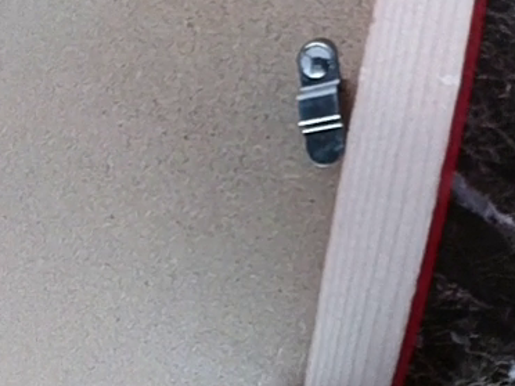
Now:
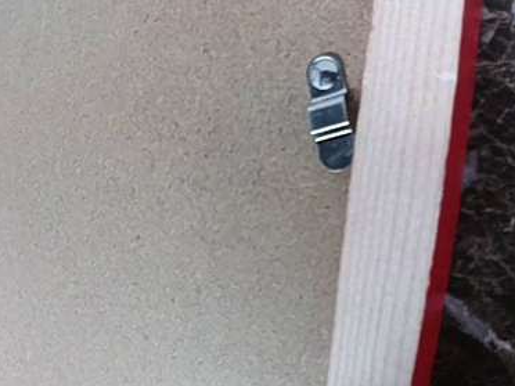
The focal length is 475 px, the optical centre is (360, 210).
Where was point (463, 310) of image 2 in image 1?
[460, 182]
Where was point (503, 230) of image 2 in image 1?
[498, 96]
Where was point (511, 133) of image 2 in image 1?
[503, 2]
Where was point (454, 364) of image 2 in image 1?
[453, 243]
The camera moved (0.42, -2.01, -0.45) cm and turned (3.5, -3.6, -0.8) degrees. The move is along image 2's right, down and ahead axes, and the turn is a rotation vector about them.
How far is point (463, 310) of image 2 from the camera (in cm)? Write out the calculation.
In image 1: (460, 182)
Lens distortion: small
Without the rotation = (460, 182) rotated by (-3.5, 3.6, 0.8) degrees = (492, 212)
Shift in y = 212 - 310 = -98 px
Pixels from centre = 212 - 210 = 2 px
Depth = (focal length * move down - pixels from centre * move ahead) / shift = (475 * (-2.01) - 2 * (-0.45)) / (-98) = (-954.75 - (-0.9)) / (-98) = -953.85 / (-98) = 9.7 cm
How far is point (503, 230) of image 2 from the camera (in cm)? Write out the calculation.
In image 1: (498, 96)
Lens distortion: too large to triangulate
Depth by eye ~ 9.0 cm
